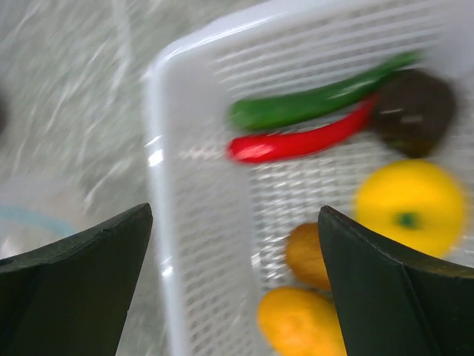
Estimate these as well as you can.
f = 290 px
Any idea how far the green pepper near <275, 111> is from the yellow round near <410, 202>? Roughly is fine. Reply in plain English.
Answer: The actual distance between the green pepper near <275, 111> and the yellow round near <410, 202> is close to 13cm.
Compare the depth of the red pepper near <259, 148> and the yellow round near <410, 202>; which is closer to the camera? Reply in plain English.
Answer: In this photo, of the red pepper near <259, 148> and the yellow round near <410, 202>, the one closer to the camera is the yellow round.
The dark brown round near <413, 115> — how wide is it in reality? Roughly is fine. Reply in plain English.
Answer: The estimated width of the dark brown round near <413, 115> is 5cm.
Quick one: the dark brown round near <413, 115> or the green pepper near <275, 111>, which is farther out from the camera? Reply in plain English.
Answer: Between the green pepper near <275, 111> and the dark brown round near <413, 115>, the one lying at greater depth is the green pepper.
